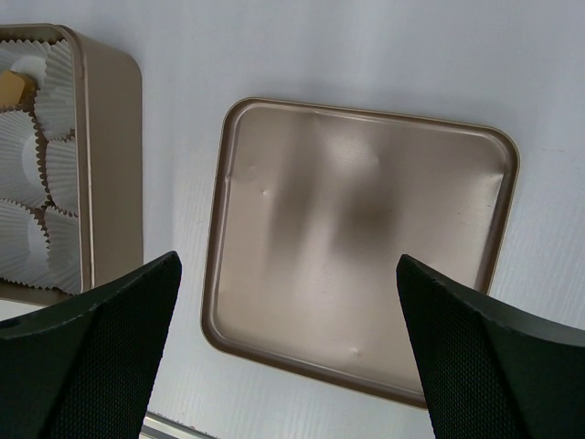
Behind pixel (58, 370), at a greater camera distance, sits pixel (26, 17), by eight inches.
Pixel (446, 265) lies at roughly nine inches from the camera.
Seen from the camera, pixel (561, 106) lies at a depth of eight inches.
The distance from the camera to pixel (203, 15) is ten inches.
